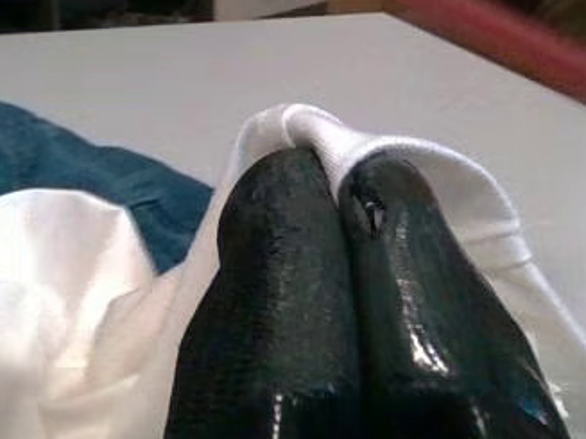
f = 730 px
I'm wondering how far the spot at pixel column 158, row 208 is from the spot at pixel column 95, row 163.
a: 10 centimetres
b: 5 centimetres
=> b
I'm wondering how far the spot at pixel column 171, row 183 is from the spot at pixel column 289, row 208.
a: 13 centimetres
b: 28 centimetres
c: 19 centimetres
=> b
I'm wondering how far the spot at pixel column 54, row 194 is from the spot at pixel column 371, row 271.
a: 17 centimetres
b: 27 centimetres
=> a
